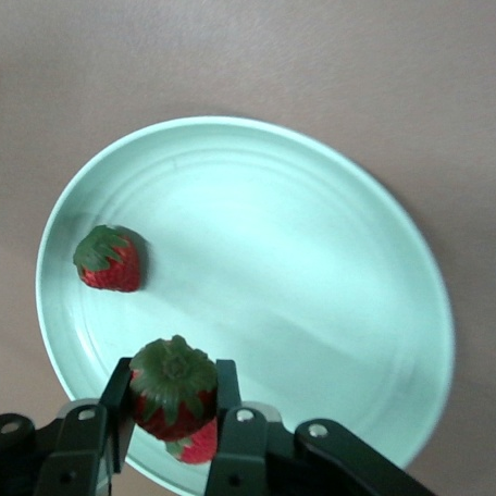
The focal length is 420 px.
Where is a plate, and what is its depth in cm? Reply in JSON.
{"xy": [308, 256], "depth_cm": 19.3}
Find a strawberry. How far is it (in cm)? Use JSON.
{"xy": [173, 386], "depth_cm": 13.6}
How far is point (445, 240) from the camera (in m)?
0.177
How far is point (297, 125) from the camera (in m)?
0.186
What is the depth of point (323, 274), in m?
0.193
